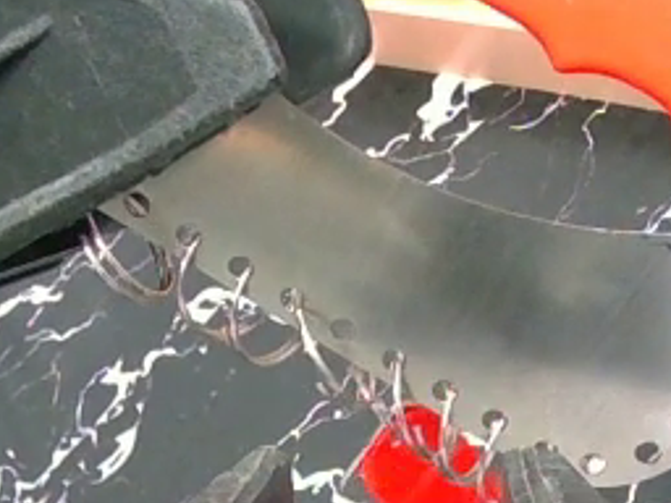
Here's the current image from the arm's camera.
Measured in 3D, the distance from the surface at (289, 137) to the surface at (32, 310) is 40 cm.
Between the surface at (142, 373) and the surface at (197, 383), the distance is 3 cm.
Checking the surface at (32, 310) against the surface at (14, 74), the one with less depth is the surface at (14, 74).
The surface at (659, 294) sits 16 cm from the camera.
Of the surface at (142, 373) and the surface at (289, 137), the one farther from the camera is the surface at (142, 373).
